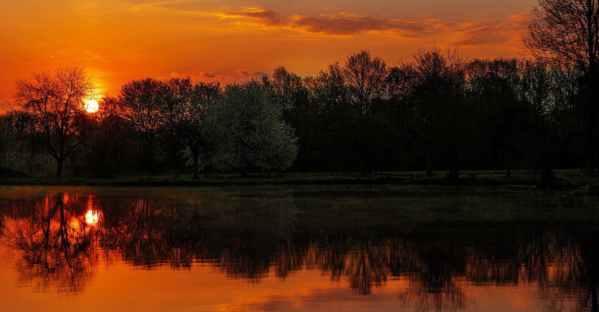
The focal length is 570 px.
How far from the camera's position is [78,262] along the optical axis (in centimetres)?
1015

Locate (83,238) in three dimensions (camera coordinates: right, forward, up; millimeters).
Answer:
(-4988, 13196, -1903)

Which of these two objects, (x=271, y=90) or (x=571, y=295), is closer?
(x=571, y=295)

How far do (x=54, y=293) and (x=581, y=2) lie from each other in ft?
99.2

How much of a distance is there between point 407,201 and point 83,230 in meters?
12.4

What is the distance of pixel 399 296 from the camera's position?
749 cm

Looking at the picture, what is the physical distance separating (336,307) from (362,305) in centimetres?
33

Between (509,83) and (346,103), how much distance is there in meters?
18.0

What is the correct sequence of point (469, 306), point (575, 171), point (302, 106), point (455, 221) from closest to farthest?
point (469, 306) → point (455, 221) → point (575, 171) → point (302, 106)

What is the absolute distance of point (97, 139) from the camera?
46.5 metres

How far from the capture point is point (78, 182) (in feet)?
137

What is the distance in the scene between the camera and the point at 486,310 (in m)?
6.81

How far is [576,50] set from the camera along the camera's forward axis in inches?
1209

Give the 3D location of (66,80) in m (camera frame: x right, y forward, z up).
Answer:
(-20.43, 50.38, 6.64)

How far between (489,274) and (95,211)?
49.1 ft

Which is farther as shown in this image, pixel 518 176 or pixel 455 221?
pixel 518 176

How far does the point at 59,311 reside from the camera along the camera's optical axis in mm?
6910

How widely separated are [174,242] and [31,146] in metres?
40.5

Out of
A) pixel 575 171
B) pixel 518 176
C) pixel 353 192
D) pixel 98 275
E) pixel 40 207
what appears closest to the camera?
pixel 98 275

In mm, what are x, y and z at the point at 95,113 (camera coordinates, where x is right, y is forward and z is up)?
(-18170, 51092, 3783)

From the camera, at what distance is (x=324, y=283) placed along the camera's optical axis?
836 cm

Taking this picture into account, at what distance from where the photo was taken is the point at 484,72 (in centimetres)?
6510

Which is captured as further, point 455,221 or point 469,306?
point 455,221
